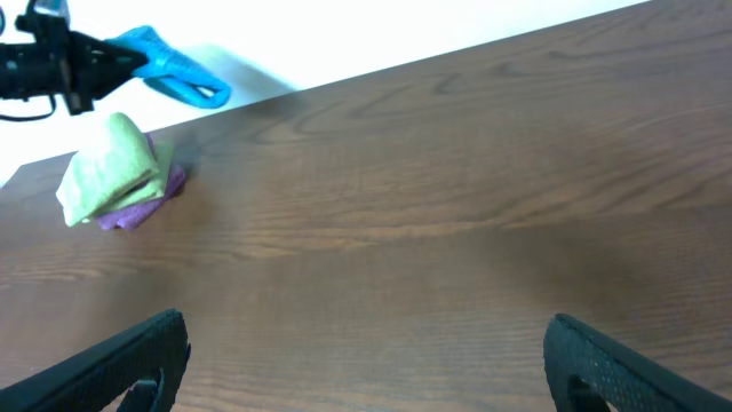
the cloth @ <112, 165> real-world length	164 millimetres
